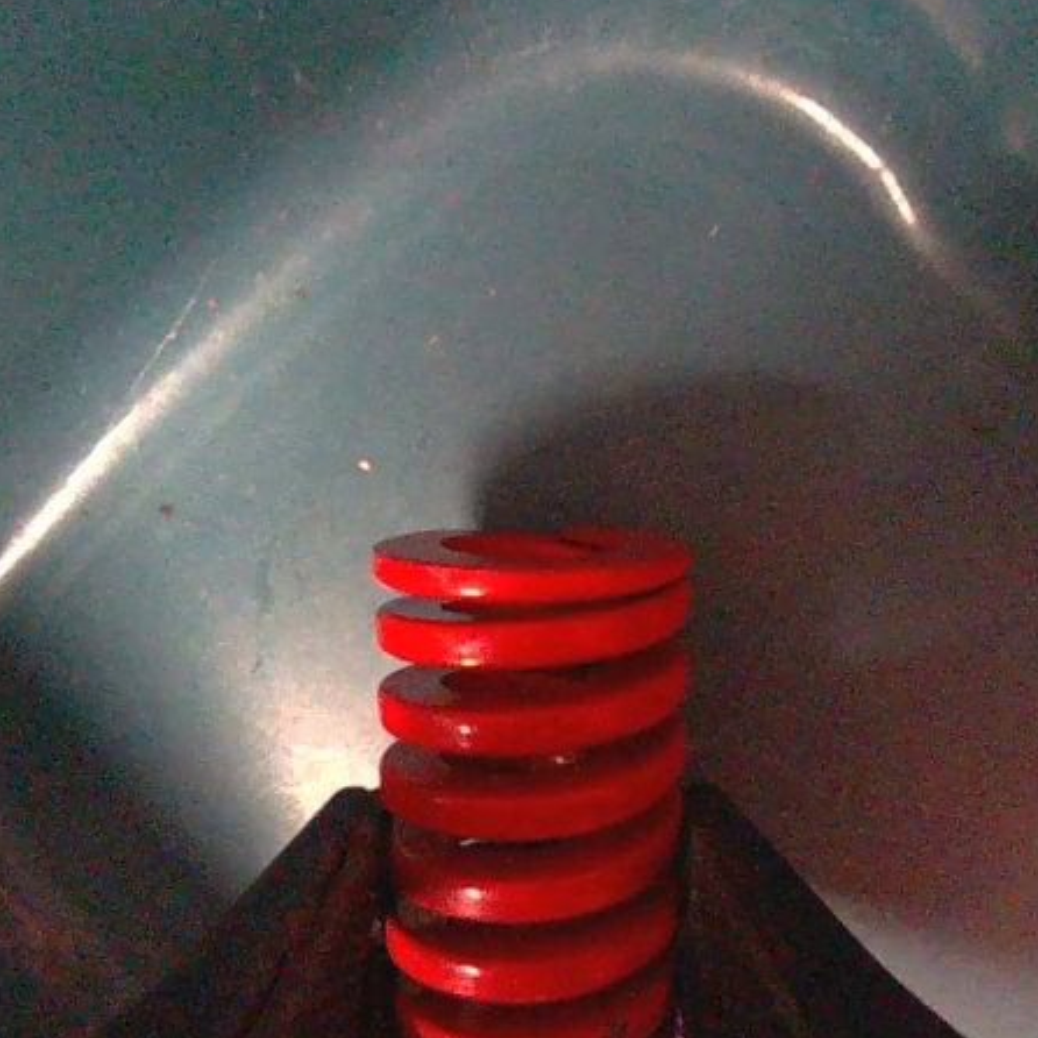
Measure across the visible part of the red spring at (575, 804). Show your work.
Real size ≈ 2.7 cm
Edges: (385, 804), (680, 804)
Size in the image = 680 − 385 = 295 px
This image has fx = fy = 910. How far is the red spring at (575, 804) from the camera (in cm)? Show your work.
Distance from the camera = focal length × real size / size in the image = 910 × 2.7 / 295 = 8.3 cm
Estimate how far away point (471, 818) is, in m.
0.075
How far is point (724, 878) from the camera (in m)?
0.071
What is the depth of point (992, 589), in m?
0.093
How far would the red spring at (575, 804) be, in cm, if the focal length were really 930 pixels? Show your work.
Distance from the camera = focal length × real size / size in the image = 930 × 2.7 / 295 = 8.5 cm
